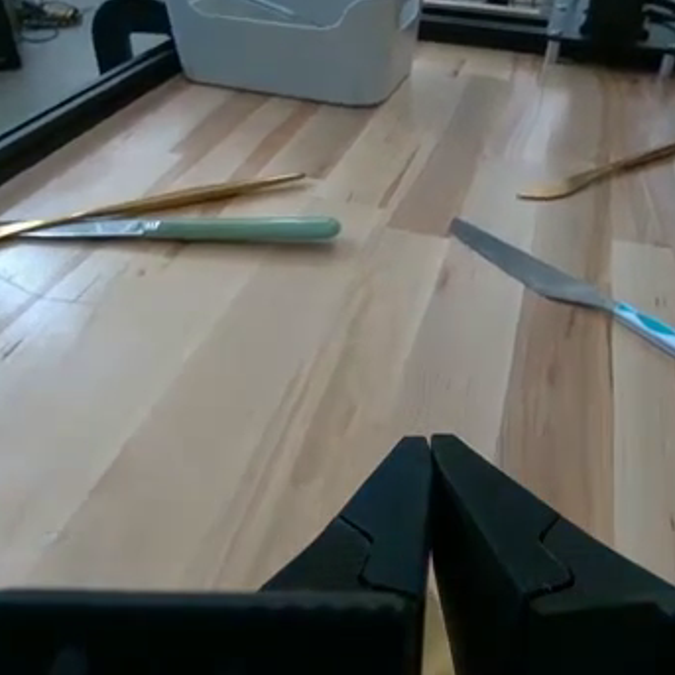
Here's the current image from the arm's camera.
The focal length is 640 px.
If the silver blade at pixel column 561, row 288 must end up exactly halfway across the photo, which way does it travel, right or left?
left
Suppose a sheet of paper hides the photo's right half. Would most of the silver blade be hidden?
yes
